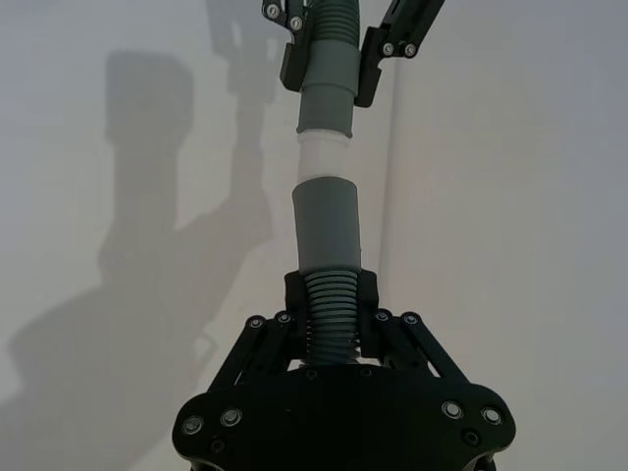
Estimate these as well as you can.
**Compute the depth of the point at column 257, row 170 in camera coordinates.**
30.4cm.

**What is the true 3D distance from the point at column 466, row 171 to the point at column 257, row 390?**
38.2cm.

**Please tell me the depth of the point at column 257, row 390 as seen from the camera.**
10.8cm.

**What is the depth value of the point at column 559, row 121?**
39.0cm.

**What distance is the point at column 194, row 47 from the camera at?**
26.9cm.

